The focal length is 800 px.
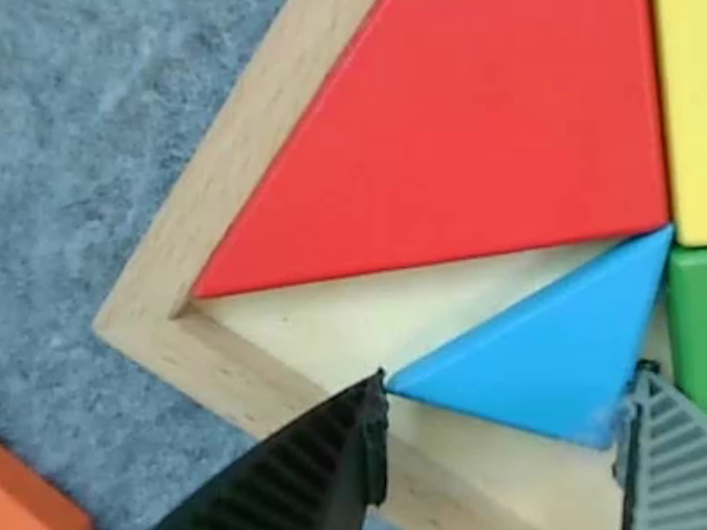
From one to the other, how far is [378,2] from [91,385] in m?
0.078

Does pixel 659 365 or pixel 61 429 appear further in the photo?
pixel 61 429

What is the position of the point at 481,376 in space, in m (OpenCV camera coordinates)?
(0.018, 0.016, 0.114)

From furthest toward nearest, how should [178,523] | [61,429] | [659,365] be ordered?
[61,429]
[659,365]
[178,523]

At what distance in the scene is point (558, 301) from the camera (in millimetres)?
108

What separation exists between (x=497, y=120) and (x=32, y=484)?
0.318 ft

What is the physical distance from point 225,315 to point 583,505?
0.211ft

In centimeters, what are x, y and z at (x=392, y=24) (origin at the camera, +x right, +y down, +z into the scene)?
(0.5, -3.0, 10.1)

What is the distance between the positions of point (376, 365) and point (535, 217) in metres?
0.036

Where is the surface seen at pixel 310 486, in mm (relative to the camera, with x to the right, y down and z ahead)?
(-5, 27, 99)

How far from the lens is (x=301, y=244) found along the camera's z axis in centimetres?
11.3

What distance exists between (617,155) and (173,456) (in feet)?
0.285

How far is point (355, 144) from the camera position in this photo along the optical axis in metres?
0.107

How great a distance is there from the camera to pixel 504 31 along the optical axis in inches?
3.88

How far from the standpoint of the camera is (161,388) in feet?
0.441

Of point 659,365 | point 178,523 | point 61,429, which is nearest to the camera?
point 178,523

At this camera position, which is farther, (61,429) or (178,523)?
(61,429)

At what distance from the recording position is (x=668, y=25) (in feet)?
0.309

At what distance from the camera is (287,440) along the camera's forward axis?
105 mm

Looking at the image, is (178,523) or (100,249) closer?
(178,523)

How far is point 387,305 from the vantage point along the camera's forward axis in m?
0.121

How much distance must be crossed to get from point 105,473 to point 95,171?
5.3 centimetres

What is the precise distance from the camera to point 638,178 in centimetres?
10.1
